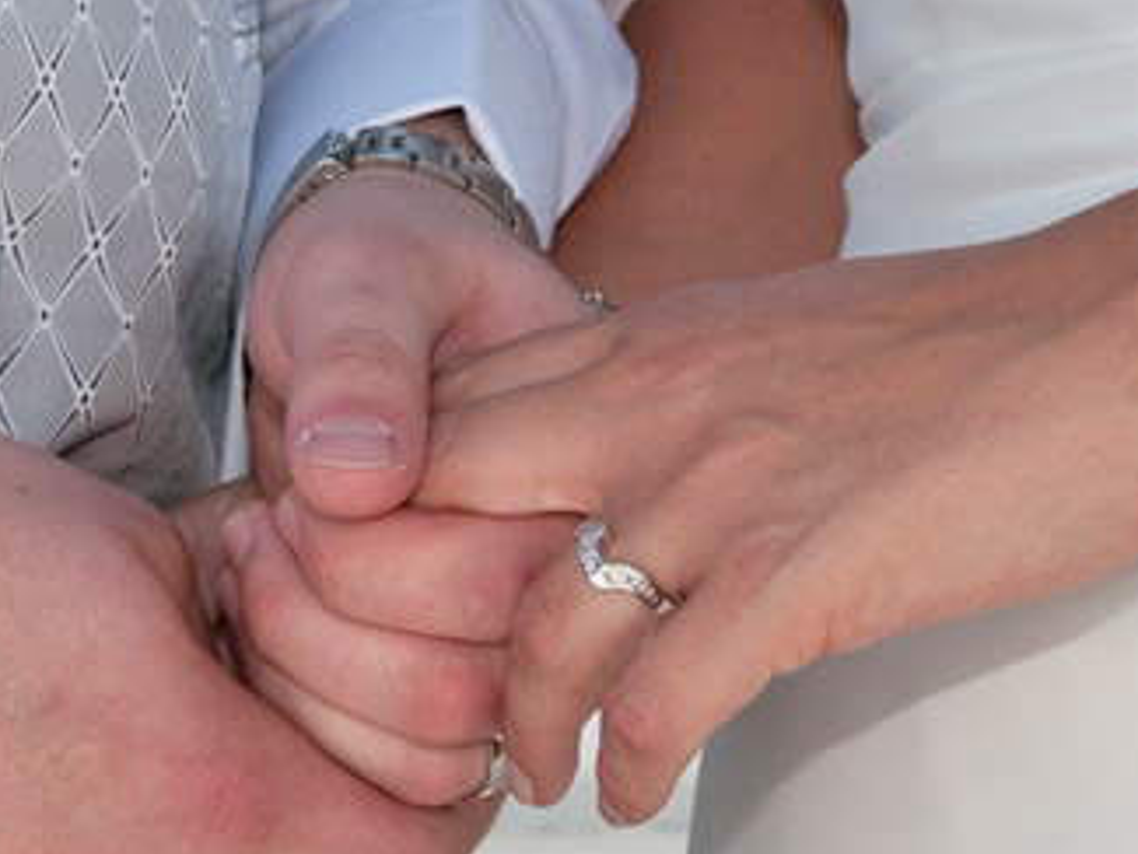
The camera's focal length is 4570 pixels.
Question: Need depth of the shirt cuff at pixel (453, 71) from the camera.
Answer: Roughly 113.8cm

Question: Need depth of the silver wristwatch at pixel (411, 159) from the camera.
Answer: Roughly 110.7cm

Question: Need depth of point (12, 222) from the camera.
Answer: Roughly 102.2cm

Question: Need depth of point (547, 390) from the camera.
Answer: Roughly 99.5cm

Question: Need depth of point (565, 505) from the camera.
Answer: Roughly 98.9cm

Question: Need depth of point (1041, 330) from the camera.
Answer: Roughly 92.4cm

